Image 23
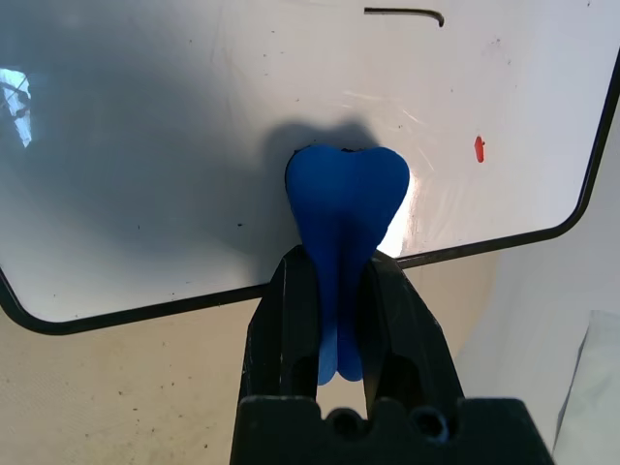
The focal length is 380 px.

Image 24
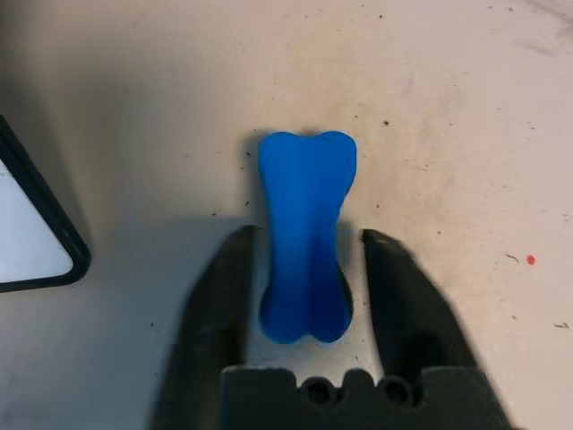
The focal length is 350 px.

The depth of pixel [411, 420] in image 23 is 0.06 m.
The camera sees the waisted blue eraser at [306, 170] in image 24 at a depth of 0.11 m.
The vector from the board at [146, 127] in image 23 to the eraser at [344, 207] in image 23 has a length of 0.06 m.
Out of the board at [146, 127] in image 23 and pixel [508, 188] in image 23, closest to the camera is the board at [146, 127] in image 23.
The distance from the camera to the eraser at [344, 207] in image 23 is 0.11 m.
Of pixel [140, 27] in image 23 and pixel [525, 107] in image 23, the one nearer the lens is pixel [140, 27] in image 23.
